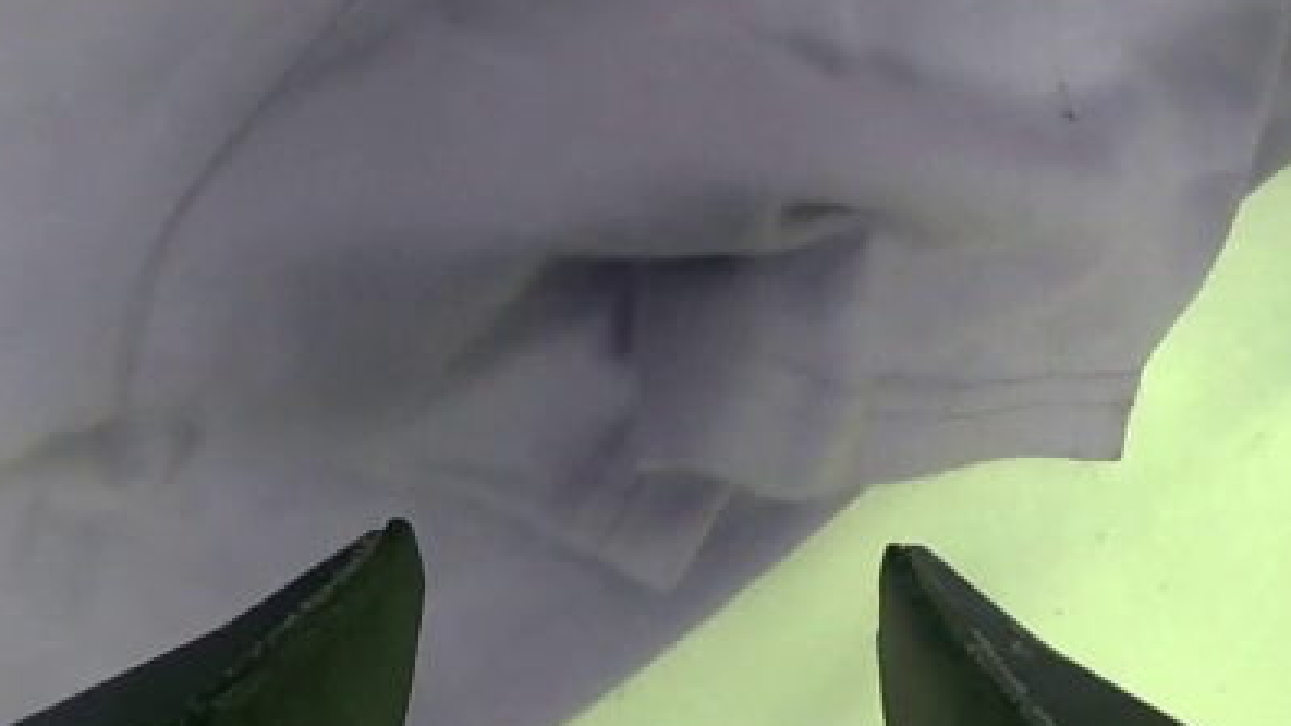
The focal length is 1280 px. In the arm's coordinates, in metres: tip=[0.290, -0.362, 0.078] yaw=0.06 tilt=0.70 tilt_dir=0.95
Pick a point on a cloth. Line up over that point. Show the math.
Cloth: at (589, 96)
Spot straight below the gripper: (489, 414)
Gap right in the picture ≈ 0.016 m
Gap up in the picture ≈ 0.047 m
Picture right, in the arm's axes = (cos(yaw), sin(yaw)) = (cos(0.06), sin(0.06)) = (0.998, 0.060)
Picture up, in the arm's axes = (-sin(yaw), cos(yaw)) = (-0.060, 0.998)
Move = gap right × picture right + gap up × picture up = 0.016 × (0.998, 0.060) + 0.047 × (-0.060, 0.998) = (0.013, 0.048) m
Target = tip + move = (0.290, -0.362) + (0.013, 0.048) = (0.303, -0.314) m
Distance to move = √(0.013² + 0.048²) = 0.050 m
Already lined up (within 0.02 m)? 0.050 ≥ 0.02, so no
